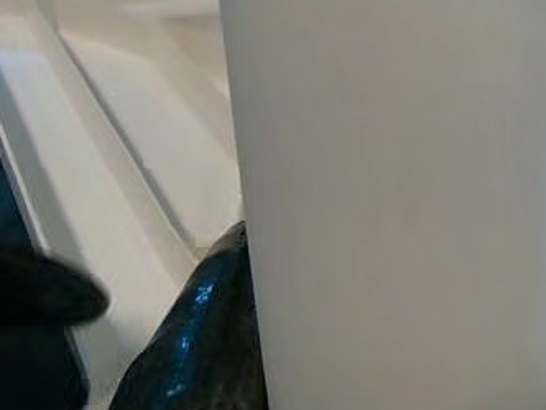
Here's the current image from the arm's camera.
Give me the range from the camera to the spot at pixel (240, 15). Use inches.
~2.4 inches
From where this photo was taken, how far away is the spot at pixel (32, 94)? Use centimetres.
~42.4 centimetres
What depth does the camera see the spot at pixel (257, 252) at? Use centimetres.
~6.5 centimetres
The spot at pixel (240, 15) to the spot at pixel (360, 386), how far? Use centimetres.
~3.5 centimetres
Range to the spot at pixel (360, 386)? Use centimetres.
~6.0 centimetres
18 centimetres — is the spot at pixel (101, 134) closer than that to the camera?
No
